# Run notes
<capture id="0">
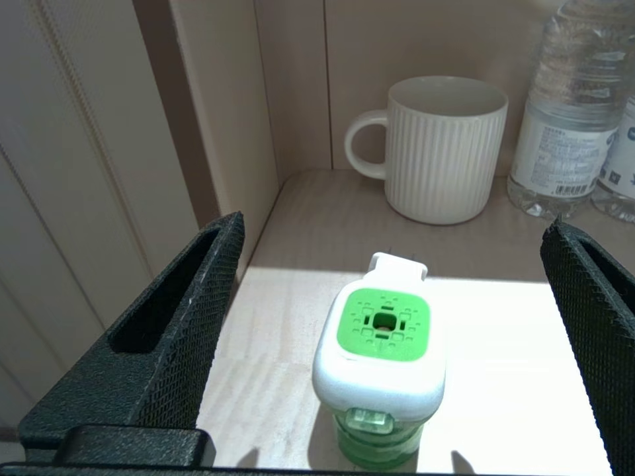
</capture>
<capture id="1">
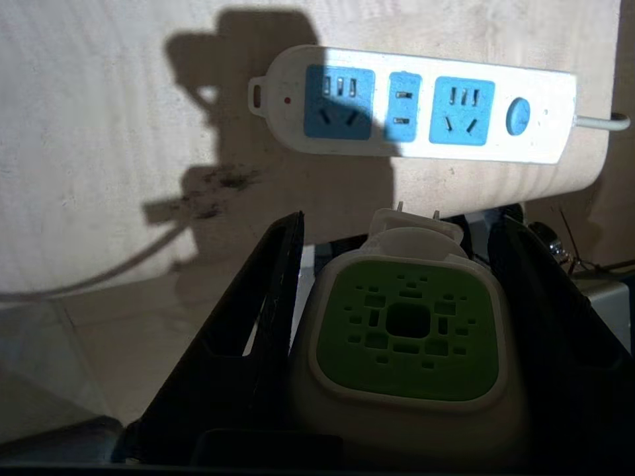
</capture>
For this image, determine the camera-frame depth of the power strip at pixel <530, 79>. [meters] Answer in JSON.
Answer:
{"value_m": 0.237}
